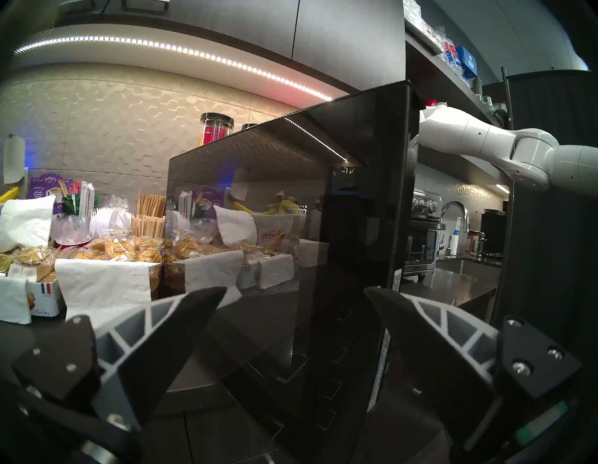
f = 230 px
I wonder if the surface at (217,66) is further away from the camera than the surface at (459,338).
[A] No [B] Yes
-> [B] Yes
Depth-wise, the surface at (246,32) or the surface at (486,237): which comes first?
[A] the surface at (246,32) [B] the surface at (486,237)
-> [A] the surface at (246,32)
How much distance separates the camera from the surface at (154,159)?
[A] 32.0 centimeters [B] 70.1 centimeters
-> [B] 70.1 centimeters
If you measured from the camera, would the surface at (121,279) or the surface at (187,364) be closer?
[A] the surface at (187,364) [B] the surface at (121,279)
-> [A] the surface at (187,364)
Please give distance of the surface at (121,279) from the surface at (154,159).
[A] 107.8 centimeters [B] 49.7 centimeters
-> [B] 49.7 centimeters
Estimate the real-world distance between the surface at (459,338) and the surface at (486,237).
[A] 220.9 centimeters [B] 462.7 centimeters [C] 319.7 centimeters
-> [A] 220.9 centimeters
